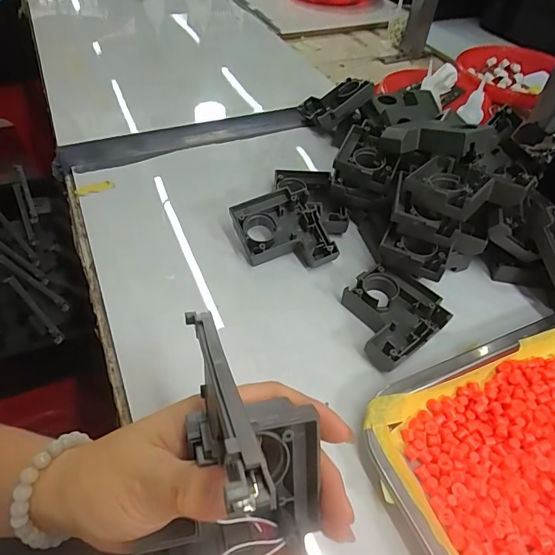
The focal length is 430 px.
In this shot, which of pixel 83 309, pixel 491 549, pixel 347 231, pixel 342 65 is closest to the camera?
pixel 491 549

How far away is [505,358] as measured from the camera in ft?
1.08

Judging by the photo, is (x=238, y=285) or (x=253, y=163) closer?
(x=238, y=285)

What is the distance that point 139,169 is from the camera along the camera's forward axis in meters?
0.47

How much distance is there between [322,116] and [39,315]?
0.43 meters

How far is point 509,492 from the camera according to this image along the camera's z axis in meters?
0.27

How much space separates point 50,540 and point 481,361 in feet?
0.98

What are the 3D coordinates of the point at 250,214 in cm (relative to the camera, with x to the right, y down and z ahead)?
(-2.5, -5.9, 40.0)

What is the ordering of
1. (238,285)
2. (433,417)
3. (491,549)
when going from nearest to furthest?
1. (491,549)
2. (433,417)
3. (238,285)

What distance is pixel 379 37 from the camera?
0.83 m

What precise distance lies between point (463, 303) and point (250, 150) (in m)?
0.31

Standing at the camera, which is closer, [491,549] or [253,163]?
[491,549]

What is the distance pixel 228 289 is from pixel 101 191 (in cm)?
19.6

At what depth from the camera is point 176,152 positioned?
20.01 inches

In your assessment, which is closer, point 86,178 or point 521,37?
point 86,178

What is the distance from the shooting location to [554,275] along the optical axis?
35.6cm

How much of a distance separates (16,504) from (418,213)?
325 millimetres

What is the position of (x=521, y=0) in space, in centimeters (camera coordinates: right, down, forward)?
(44.7, -50.7, 77.8)

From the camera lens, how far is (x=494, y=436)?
0.29 m

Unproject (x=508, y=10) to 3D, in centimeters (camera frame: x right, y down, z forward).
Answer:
(45.9, -53.3, 84.7)

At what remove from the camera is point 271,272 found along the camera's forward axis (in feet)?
1.29

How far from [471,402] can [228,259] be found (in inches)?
9.12

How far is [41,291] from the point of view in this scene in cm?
54.8
